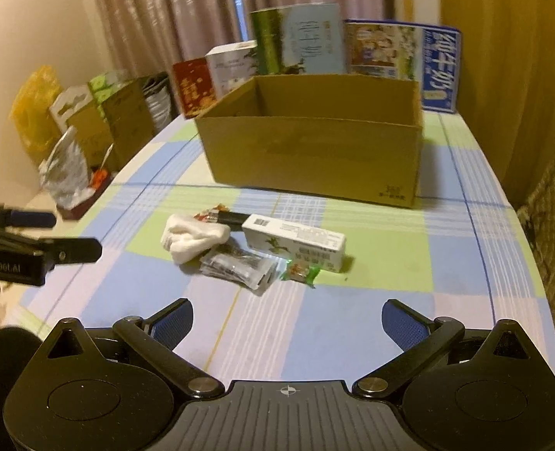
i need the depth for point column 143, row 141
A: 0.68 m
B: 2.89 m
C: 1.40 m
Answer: C
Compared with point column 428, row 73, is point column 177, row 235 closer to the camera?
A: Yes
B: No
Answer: A
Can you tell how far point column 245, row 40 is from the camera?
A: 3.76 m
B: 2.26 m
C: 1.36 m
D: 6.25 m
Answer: C
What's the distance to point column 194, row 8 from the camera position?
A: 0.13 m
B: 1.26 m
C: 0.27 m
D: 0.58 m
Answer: B
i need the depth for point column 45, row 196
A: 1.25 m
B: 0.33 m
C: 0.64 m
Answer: A
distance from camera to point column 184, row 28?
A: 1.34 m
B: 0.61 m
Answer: A
